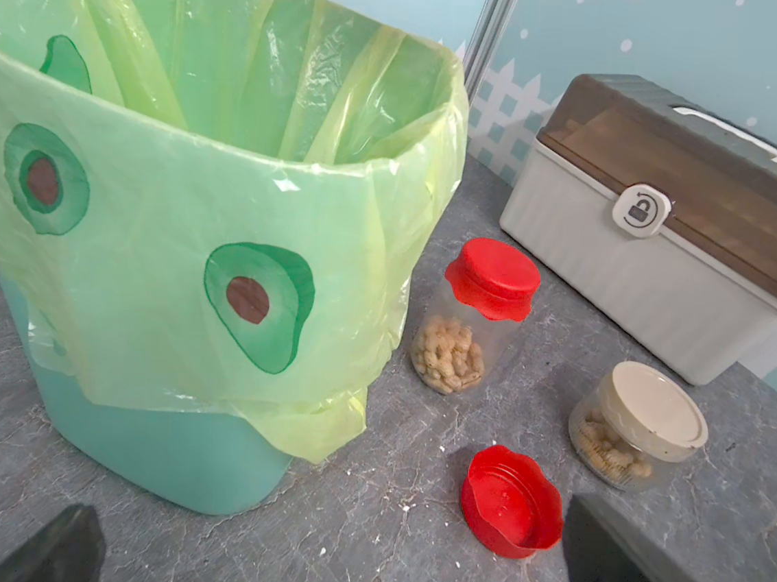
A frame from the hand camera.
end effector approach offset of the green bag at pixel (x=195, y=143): 2.5in.
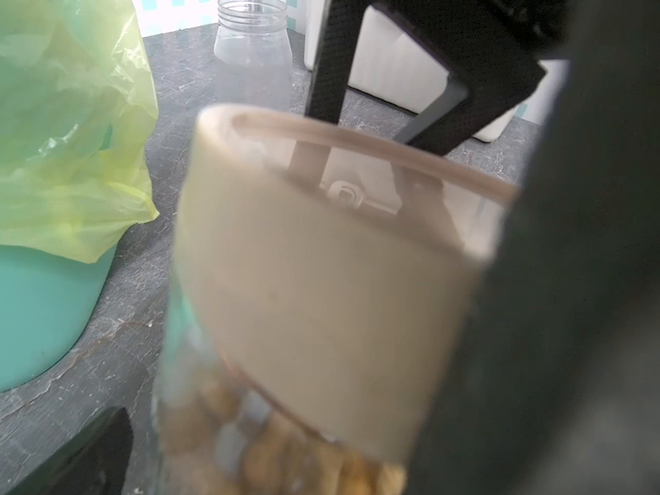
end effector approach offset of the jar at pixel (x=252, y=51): 10.7in.
